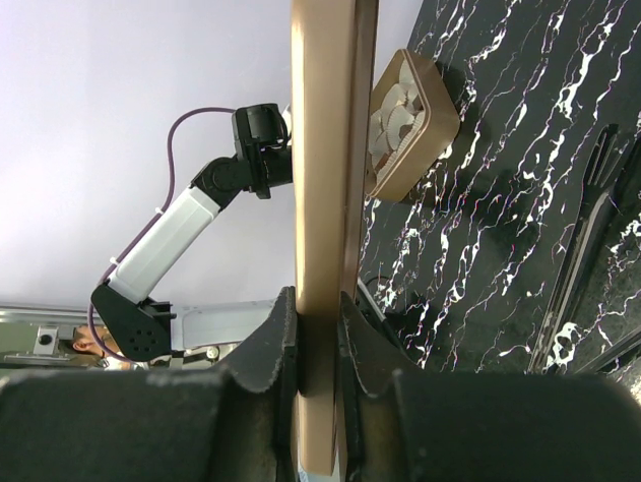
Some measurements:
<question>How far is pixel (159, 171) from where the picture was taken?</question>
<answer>31.2 in</answer>
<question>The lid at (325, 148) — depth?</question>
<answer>3.6 in</answer>
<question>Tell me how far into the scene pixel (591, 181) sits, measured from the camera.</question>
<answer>14.8 in</answer>
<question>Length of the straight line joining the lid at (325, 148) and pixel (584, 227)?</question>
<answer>15.0 in</answer>
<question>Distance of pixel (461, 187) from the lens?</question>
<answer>21.4 in</answer>
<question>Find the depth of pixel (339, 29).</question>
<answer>3.1 in</answer>
